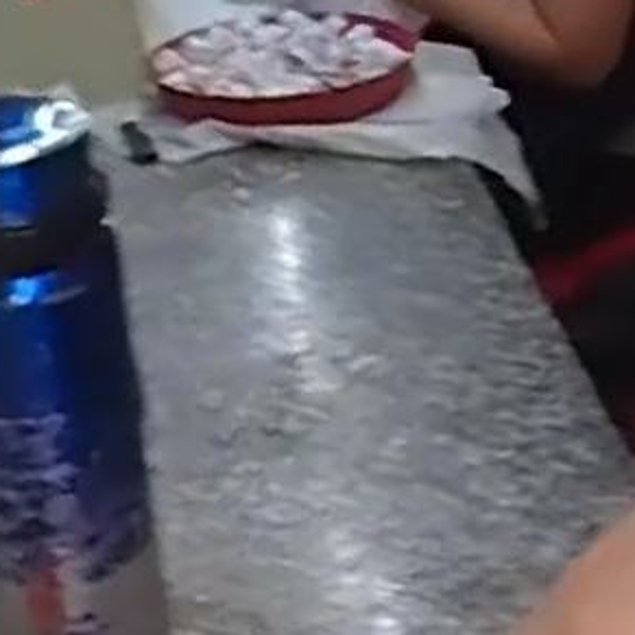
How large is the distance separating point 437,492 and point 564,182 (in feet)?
2.776

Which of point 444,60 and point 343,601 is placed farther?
point 444,60

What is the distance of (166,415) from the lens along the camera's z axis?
846mm

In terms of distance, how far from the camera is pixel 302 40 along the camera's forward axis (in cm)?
128.2

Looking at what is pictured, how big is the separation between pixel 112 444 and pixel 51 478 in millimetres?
26

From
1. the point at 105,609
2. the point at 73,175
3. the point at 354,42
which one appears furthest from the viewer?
the point at 354,42

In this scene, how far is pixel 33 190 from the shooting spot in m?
0.508

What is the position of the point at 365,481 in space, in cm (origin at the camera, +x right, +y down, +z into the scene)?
(2.5, 8.7, 78.4)

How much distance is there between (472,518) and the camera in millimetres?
747

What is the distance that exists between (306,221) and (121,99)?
33.8cm

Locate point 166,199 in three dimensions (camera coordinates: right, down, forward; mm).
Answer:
(-120, -94, 1150)

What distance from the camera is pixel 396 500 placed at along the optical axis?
77.0 centimetres

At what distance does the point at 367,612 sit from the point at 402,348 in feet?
0.809

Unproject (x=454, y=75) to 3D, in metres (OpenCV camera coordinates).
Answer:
(0.122, -0.216, 1.298)

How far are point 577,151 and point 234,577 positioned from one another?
920mm

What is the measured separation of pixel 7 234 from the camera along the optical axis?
504 millimetres

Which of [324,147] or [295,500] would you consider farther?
[324,147]

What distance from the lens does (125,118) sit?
1304 mm

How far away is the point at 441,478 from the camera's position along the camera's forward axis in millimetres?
789

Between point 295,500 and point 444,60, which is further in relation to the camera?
point 444,60

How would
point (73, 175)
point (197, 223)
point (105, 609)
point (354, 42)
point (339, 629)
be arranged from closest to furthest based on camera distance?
point (73, 175), point (105, 609), point (339, 629), point (197, 223), point (354, 42)

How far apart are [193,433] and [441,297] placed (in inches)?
8.49

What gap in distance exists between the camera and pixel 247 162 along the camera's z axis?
3.854 ft
